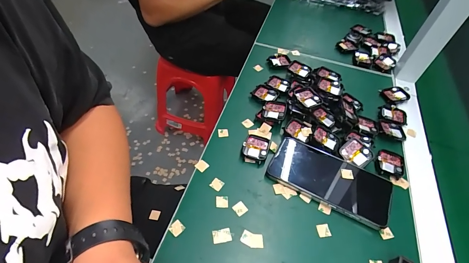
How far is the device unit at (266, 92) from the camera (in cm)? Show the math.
Endpoints: (253, 89), (275, 100)
Physical size ≈ 4.4 cm
Size in the image = √((275 − 253)² + (100 − 89)²) = 25 px
Focal length ≈ 270 px
Depth = focal length × physical size ÷ size in the image = 270 × 4.4 ÷ 25 = 47.5 cm
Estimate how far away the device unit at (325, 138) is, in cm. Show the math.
Endpoints: (313, 131), (338, 147)
Physical size ≈ 4.5 cm
Size in the image = √((338 − 313)² + (147 − 131)²) = 30 px
Depth = focal length × physical size ÷ size in the image = 270 × 4.5 ÷ 30 = 40.5 cm
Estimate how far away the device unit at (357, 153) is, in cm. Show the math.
Endpoints: (343, 144), (368, 162)
Physical size ≈ 4.6 cm
Size in the image = √((368 − 343)² + (162 − 144)²) = 31 px
Depth = focal length × physical size ÷ size in the image = 270 × 4.6 ÷ 31 = 40.1 cm
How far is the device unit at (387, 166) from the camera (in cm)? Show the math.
Endpoints: (387, 150), (387, 177)
Physical size ≈ 4.1 cm
Size in the image = 177 − 150 = 27 px
Depth = focal length × physical size ÷ size in the image = 270 × 4.1 ÷ 27 = 41.0 cm
